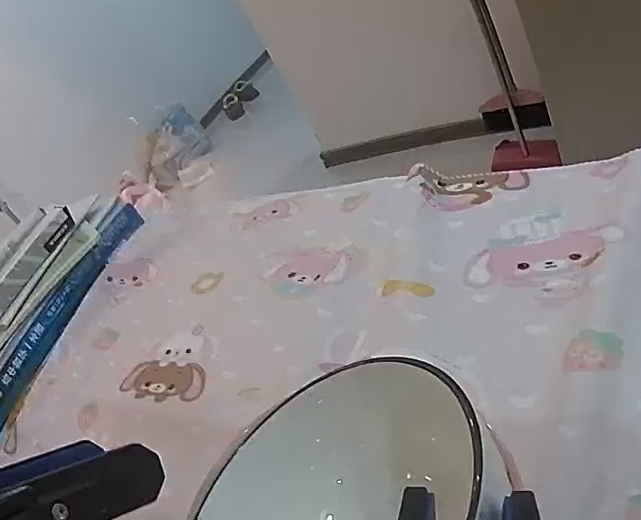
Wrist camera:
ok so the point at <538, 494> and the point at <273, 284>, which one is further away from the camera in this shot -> the point at <273, 284>
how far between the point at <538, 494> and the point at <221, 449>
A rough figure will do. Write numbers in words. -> eighteen centimetres
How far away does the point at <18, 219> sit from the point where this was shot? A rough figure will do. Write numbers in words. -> two hundred twenty-seven centimetres
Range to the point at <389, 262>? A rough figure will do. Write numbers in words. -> thirty-five centimetres
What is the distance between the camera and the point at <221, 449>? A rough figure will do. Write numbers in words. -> thirty centimetres
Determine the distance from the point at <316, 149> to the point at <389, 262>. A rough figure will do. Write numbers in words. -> two hundred centimetres
